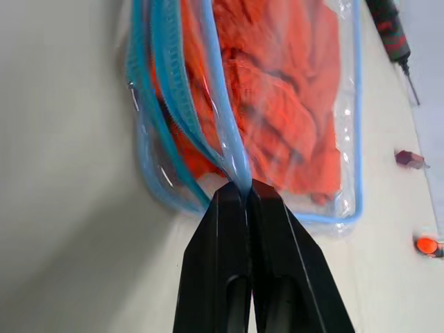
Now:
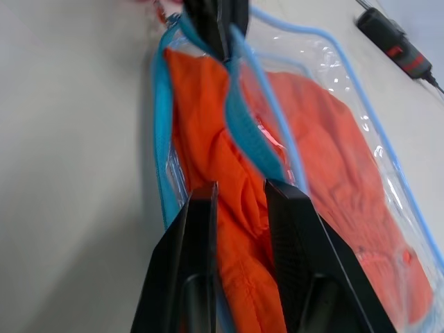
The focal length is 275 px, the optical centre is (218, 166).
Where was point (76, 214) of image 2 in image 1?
out of view
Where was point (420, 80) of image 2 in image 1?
[396, 64]
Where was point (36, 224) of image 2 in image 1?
out of view
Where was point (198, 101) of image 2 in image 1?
out of view
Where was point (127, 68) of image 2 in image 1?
out of view
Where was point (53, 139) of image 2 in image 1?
out of view
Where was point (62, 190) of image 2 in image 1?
out of view
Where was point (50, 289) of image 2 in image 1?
out of view
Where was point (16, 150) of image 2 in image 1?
out of view
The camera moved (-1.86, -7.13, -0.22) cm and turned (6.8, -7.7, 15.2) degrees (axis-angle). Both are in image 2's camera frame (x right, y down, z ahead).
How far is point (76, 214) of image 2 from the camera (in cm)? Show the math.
Match in image 1: out of view, so can't triangulate
Depth ≈ 12.1 cm
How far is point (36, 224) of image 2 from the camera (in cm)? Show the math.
Match in image 1: out of view, so can't triangulate
Depth ≈ 11.1 cm
